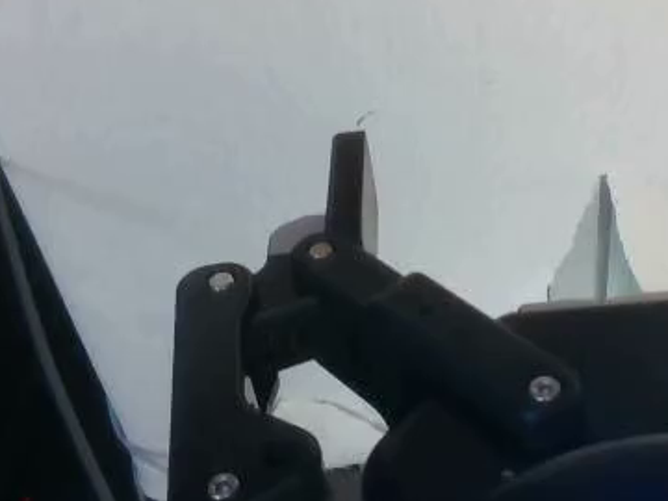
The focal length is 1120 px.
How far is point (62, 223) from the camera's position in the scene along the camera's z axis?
771 mm

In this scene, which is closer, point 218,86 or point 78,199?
point 218,86

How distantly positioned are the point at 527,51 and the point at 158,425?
462 mm

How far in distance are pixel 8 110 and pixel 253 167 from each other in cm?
14.8

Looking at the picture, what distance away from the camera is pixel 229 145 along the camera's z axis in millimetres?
711

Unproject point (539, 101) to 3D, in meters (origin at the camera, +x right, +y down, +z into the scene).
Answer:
(0.121, -0.089, 0.665)

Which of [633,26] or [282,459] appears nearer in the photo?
[282,459]

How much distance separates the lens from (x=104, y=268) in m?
0.799

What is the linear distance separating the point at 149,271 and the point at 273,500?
664 mm

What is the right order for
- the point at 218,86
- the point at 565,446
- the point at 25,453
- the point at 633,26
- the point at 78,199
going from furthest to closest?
the point at 25,453, the point at 78,199, the point at 218,86, the point at 633,26, the point at 565,446

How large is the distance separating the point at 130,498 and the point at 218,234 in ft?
1.771

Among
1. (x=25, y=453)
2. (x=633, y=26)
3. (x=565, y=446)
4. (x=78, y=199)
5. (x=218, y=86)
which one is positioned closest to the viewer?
(x=565, y=446)

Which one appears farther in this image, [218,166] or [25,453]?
[25,453]

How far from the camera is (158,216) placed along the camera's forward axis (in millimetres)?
759

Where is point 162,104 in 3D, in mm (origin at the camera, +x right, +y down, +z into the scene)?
(-102, -87, 693)

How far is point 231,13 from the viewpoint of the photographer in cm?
64.4

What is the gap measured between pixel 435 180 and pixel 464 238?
5.5cm

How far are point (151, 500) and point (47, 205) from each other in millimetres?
392

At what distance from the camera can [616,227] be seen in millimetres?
721

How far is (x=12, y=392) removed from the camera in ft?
4.434

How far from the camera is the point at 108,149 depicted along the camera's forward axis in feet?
2.368

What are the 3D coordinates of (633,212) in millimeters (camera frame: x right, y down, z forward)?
(194, -25, 719)

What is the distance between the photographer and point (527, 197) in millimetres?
718
